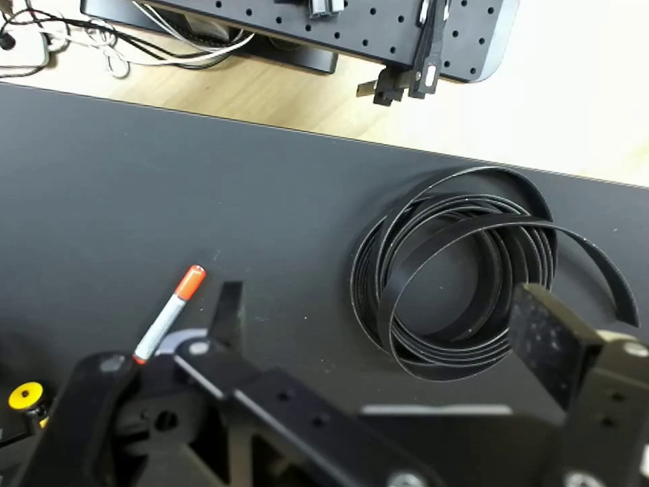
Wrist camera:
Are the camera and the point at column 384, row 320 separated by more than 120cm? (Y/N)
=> N.
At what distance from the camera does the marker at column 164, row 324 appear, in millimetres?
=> Around 538mm.
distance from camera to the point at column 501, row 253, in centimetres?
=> Around 57.7cm.
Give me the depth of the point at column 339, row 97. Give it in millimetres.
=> Around 1432mm.
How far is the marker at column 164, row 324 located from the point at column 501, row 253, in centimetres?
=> Around 38.6cm.
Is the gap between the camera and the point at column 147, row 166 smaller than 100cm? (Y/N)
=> Y.
